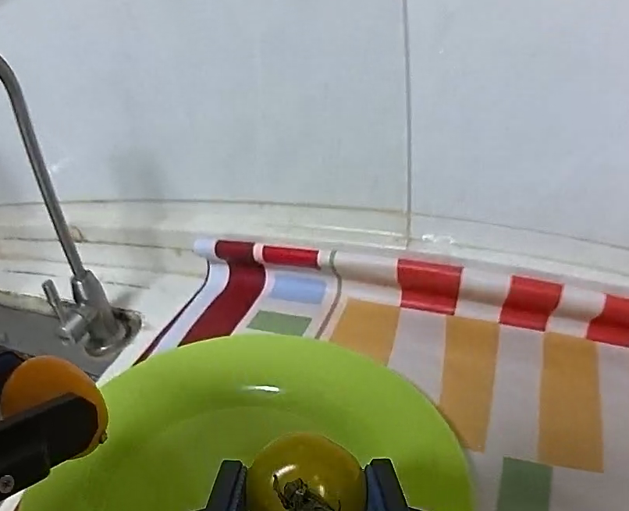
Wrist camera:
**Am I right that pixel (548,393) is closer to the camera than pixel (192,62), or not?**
Yes.

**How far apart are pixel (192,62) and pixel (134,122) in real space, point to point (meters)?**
0.077

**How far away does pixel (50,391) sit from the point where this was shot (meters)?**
0.134

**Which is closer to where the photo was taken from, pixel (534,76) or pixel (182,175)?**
pixel (534,76)

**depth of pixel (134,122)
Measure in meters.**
0.356

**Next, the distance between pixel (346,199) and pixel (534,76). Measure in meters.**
0.152

